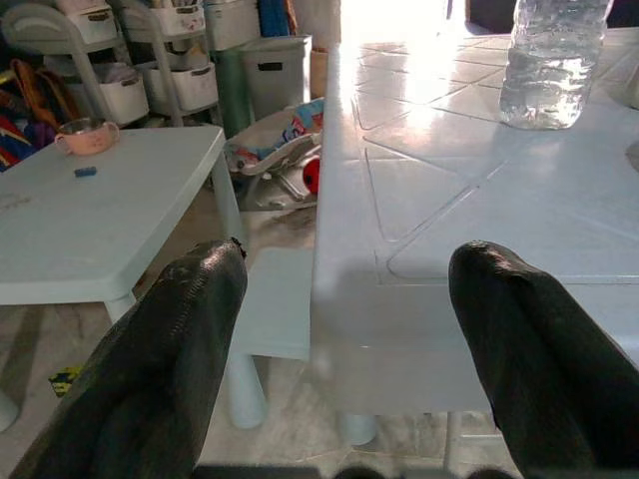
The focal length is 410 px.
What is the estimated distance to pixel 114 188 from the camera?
84.5 centimetres

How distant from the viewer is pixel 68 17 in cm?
123.8

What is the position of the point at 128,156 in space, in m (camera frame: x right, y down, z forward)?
(-0.463, -0.198, 0.964)

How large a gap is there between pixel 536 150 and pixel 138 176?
0.820 m

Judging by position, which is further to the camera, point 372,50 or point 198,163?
point 198,163

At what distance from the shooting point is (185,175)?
2.869ft

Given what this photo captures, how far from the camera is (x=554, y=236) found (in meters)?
0.186

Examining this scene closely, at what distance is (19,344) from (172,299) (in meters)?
1.227

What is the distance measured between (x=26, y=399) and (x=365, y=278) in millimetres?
1056

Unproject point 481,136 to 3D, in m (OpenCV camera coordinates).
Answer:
(0.117, -0.075, 0.295)

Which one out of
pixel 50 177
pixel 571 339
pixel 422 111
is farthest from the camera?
pixel 50 177

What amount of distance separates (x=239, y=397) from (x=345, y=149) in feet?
2.206

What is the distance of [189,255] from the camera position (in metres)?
0.087

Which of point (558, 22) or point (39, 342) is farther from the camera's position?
point (39, 342)

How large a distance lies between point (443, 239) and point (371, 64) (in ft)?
1.352

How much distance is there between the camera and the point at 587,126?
0.305 meters

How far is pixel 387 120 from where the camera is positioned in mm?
334

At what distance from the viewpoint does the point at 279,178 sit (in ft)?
4.695

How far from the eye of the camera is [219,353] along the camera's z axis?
3.24 inches

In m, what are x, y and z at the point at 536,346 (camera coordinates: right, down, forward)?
(0.035, 0.018, 0.065)

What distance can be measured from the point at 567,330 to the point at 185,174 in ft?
2.936

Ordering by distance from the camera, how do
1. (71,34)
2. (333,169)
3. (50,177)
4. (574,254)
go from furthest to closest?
(71,34) > (50,177) > (333,169) > (574,254)

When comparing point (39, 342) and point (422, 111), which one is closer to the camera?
point (422, 111)
